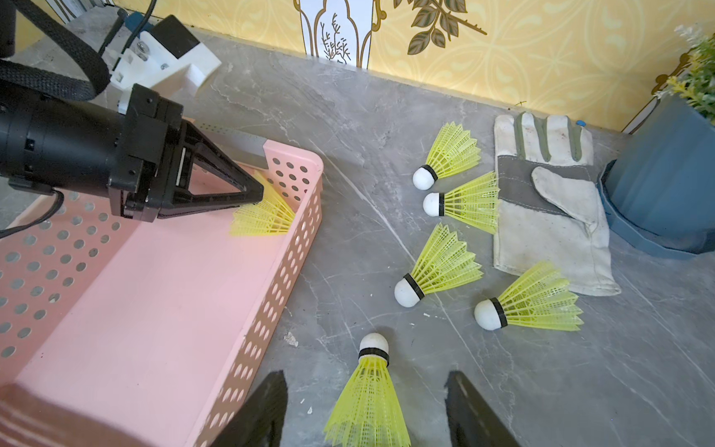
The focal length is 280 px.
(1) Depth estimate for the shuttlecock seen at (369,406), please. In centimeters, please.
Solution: 22.0 cm
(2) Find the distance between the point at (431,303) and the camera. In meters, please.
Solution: 0.288 m
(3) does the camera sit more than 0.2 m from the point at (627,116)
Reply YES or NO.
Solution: YES
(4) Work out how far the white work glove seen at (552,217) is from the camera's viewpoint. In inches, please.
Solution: 13.4 in
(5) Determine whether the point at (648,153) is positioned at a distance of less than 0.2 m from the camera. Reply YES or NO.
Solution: NO
